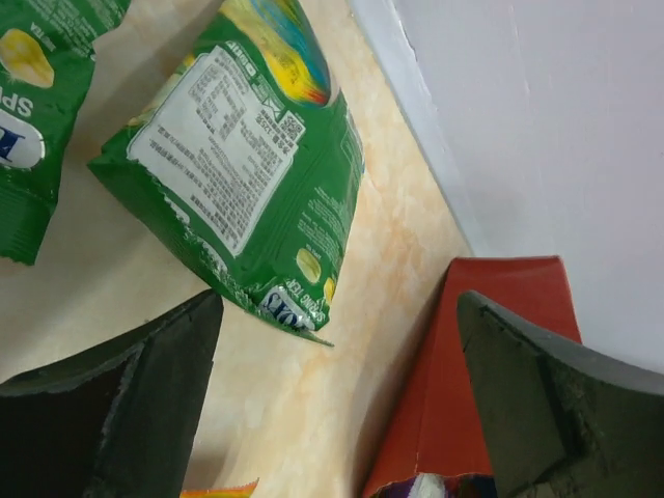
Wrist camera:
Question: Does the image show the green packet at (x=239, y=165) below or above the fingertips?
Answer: The green packet at (x=239, y=165) appears above the fingertips in the image.

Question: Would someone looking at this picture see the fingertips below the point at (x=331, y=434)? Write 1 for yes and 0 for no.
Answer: 0.

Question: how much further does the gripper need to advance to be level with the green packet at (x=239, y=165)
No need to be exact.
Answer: 5 cm in the pointing direction.

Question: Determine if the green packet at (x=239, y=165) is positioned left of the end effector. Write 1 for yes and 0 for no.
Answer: 1

